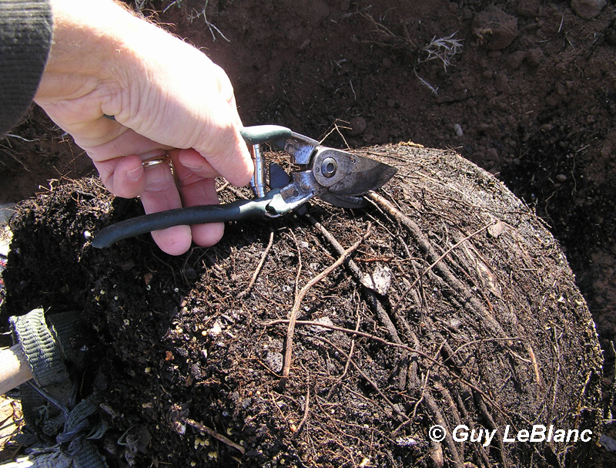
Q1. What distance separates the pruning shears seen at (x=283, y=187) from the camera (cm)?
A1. ~34.8 cm.

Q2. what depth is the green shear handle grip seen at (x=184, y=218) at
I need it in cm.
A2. ~30.9 cm.

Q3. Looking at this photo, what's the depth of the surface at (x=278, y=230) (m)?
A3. ~0.347 m.

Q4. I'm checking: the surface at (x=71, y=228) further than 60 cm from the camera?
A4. Nope.

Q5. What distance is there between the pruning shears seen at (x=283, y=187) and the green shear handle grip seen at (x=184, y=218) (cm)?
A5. ~7.5 cm.

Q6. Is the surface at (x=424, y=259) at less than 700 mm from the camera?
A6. Yep.

